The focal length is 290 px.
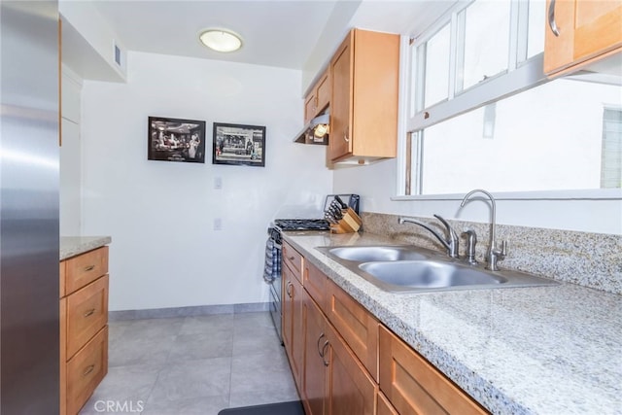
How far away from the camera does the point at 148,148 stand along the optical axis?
2.62 m

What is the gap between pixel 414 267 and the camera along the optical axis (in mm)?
1191

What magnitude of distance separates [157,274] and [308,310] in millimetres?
1949

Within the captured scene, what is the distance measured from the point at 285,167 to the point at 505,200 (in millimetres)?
2150

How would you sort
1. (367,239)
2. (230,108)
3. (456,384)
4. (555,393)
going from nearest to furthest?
(555,393) → (456,384) → (367,239) → (230,108)

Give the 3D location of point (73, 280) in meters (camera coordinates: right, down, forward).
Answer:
(-1.11, 0.34, 1.35)

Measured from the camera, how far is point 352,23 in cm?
170

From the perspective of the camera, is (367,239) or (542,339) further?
(367,239)

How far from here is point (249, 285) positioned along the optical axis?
2.88 meters

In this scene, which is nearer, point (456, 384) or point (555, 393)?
point (555, 393)

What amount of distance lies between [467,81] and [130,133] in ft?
8.81

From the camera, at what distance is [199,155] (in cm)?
271

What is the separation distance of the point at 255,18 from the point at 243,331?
97.7 inches

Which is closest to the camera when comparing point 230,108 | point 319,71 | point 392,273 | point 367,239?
point 392,273

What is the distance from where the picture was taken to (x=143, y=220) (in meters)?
2.65

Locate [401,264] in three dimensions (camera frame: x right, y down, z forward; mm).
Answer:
(372, 234, 1175)

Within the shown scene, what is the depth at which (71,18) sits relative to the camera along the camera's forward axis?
1745 millimetres

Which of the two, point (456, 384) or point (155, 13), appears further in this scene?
point (155, 13)

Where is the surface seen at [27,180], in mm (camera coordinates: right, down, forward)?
(-529, -51, 536)

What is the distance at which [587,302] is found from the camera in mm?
690

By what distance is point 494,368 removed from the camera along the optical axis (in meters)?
0.40

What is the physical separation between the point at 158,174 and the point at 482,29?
104 inches

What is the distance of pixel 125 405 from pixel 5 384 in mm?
1391
